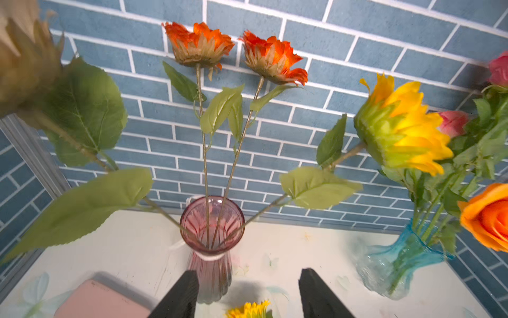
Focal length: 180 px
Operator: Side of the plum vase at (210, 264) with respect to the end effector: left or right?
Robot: I'm going with left.
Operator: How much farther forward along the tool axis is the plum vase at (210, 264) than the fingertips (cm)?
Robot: Approximately 13.5 centimetres.
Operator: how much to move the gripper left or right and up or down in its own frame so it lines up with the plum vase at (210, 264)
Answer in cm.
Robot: It's 6.3 centimetres to the left and 17.4 centimetres down in the gripper's frame.
